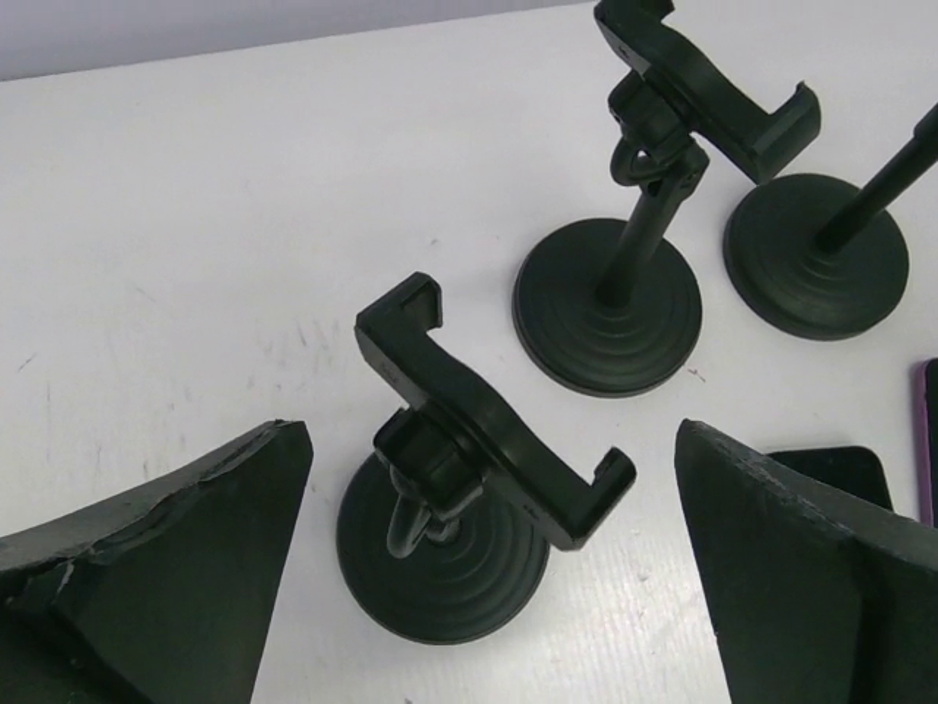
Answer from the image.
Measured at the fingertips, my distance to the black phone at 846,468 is 28.8 cm.
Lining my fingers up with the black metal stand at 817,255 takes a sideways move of 19.8 cm to the right.
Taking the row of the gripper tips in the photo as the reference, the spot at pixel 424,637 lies below it.
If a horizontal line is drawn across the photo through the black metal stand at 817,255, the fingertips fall below it.
